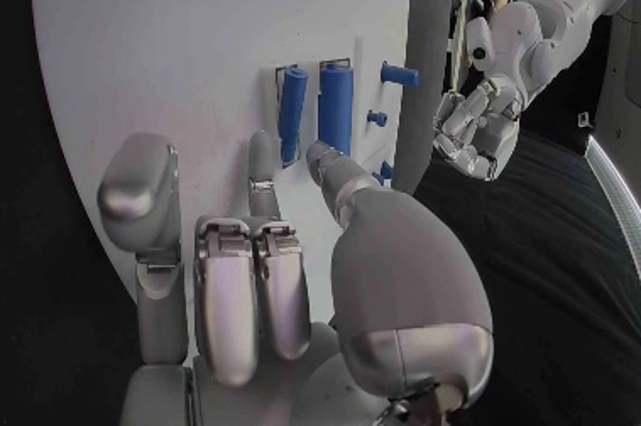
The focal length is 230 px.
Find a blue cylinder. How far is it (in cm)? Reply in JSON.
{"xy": [335, 100], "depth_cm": 15.3}
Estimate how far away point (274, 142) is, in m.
0.156
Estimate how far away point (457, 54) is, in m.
1.194
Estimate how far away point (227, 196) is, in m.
0.140
